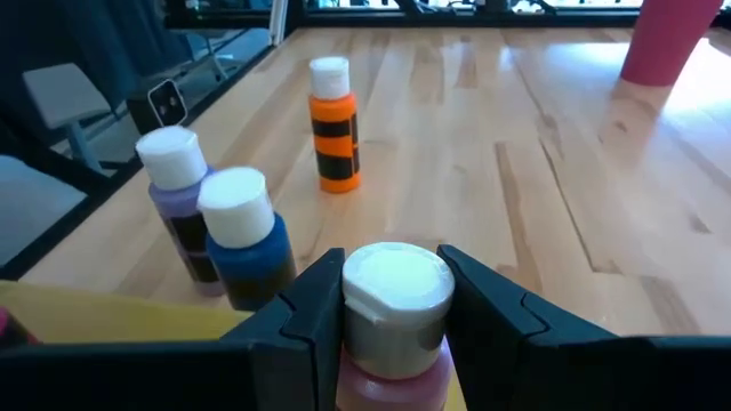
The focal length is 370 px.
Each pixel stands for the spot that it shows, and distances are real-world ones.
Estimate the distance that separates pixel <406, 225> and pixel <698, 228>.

7.8 inches or so.

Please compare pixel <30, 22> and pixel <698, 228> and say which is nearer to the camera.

Pixel <698, 228> is closest.

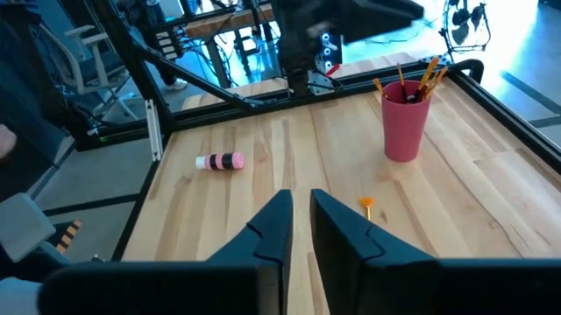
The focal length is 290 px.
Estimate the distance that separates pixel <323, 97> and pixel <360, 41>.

14.8 inches or so.

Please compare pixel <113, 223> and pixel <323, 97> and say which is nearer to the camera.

Pixel <323, 97> is closest.

